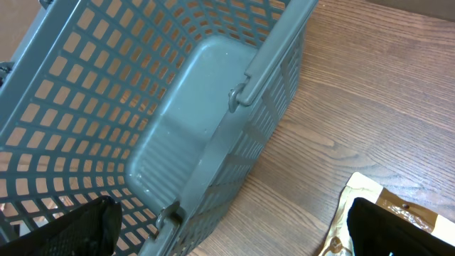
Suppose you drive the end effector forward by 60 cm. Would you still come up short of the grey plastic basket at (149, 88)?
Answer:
no
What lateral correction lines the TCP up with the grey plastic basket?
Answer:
The left-right offset of the grey plastic basket with respect to the end effector is 14.8 cm left.
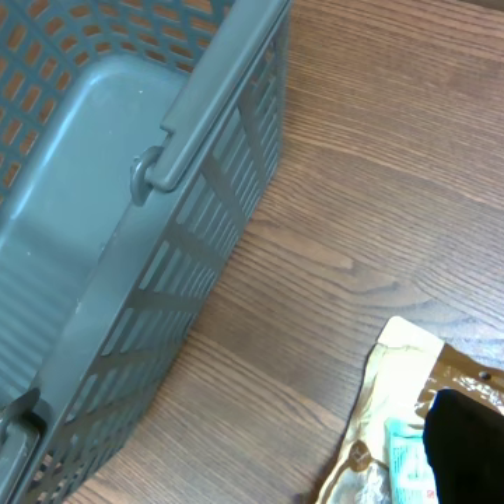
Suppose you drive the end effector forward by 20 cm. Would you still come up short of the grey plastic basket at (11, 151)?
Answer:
yes
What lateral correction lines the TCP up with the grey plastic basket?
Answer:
The left-right offset of the grey plastic basket with respect to the end effector is 17.1 cm left.
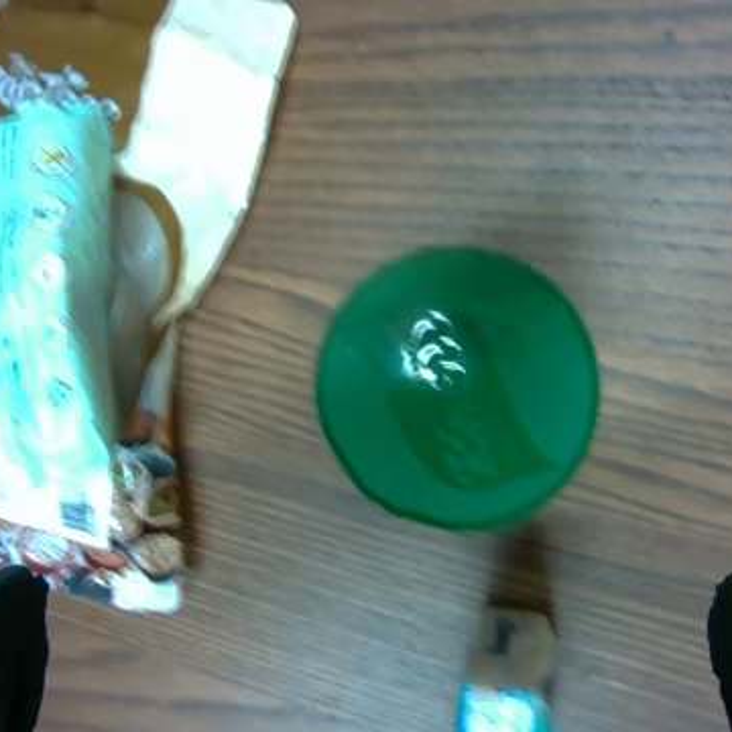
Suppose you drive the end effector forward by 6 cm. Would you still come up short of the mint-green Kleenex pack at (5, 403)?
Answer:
yes
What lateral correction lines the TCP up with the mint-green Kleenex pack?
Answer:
The left-right offset of the mint-green Kleenex pack with respect to the end effector is 11.7 cm left.
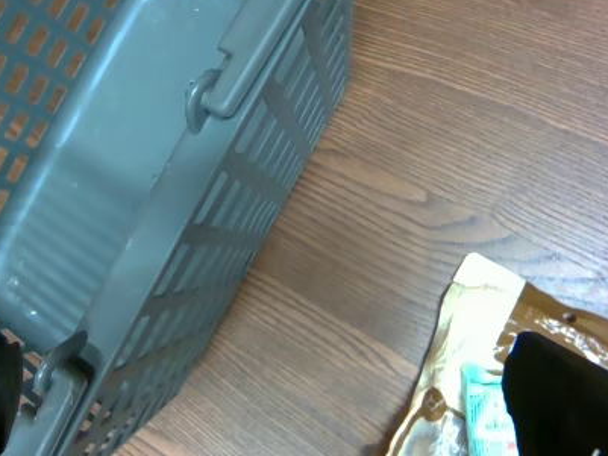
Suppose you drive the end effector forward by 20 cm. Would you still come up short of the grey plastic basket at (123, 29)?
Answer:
yes
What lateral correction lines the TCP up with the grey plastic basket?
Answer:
The left-right offset of the grey plastic basket with respect to the end effector is 11.9 cm left.
